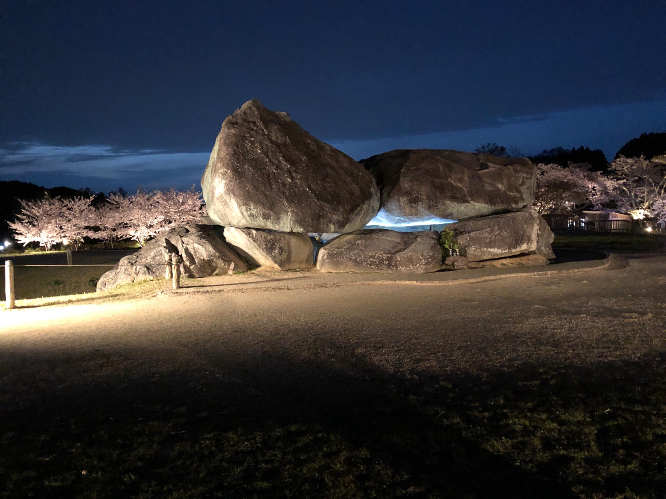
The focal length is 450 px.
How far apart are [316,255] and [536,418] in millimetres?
13398

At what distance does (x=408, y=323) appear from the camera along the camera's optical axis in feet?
26.4

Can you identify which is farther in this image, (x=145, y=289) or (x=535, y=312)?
(x=145, y=289)

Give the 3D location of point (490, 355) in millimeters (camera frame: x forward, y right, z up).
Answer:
(6004, 2118, -1427)

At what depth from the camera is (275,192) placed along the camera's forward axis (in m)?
14.6

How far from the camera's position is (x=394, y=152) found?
19172 mm

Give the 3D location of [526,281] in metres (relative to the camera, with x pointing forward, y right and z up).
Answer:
(12.45, 5.40, -0.90)

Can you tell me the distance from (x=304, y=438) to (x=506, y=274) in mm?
11349

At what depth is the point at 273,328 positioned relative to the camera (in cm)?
796

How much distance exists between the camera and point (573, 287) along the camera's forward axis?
1124 centimetres

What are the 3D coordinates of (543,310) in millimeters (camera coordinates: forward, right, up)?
(8656, 4087, -1188)

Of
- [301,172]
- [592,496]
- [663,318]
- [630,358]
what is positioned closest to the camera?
[592,496]

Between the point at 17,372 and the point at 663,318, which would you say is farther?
the point at 663,318

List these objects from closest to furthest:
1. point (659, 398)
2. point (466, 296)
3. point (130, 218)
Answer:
point (659, 398) < point (466, 296) < point (130, 218)

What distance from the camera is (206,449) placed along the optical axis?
3.67 metres

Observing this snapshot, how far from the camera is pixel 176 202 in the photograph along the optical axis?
27.2 m

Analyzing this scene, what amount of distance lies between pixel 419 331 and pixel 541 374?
7.98 feet

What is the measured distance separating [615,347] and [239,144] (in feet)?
39.6

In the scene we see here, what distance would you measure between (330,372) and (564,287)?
8170 mm

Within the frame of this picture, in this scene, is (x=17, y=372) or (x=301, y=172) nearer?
(x=17, y=372)

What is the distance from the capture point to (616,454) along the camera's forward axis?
3439 millimetres

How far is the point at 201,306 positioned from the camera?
1022 centimetres

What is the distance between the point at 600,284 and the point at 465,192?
259 inches
